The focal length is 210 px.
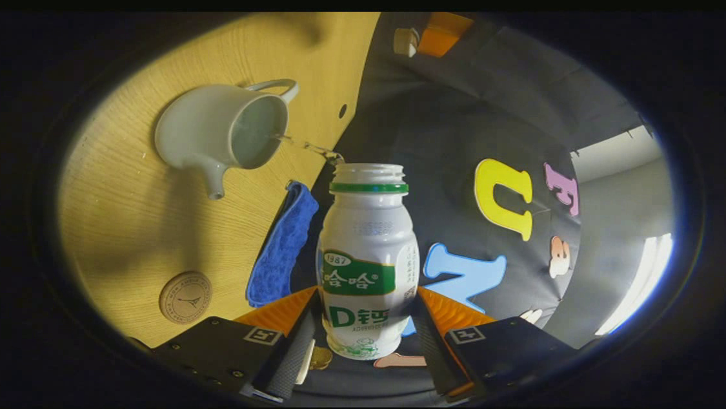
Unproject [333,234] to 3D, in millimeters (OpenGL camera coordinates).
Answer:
(-15, -17, -101)

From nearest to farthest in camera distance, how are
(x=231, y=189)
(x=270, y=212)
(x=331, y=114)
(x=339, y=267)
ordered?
(x=339, y=267), (x=231, y=189), (x=270, y=212), (x=331, y=114)

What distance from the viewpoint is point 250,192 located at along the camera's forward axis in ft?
0.77

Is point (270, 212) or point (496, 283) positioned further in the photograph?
point (496, 283)

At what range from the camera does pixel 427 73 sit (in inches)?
22.27

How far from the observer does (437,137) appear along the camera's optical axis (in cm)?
56.0

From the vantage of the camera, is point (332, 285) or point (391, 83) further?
point (391, 83)

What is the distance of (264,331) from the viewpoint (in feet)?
0.22

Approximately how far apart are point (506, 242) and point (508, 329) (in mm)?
608

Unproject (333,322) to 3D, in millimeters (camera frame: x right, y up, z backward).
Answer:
(-19, -82, -107)

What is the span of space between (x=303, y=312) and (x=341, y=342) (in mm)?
44

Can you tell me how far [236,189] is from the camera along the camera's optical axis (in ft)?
0.67

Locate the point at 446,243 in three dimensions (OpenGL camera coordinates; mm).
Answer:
(237, -123, -540)

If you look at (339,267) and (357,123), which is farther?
(357,123)

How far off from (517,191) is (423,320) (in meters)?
0.63

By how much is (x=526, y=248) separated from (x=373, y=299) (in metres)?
0.70

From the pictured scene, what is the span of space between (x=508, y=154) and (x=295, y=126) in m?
0.60

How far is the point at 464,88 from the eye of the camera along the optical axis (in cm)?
56.3

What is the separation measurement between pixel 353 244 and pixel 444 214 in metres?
0.50

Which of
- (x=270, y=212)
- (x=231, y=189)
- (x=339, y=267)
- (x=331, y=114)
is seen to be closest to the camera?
(x=339, y=267)

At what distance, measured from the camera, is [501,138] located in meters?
0.52

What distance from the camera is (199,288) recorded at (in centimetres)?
15.3

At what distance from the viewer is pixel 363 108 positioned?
1.960 ft
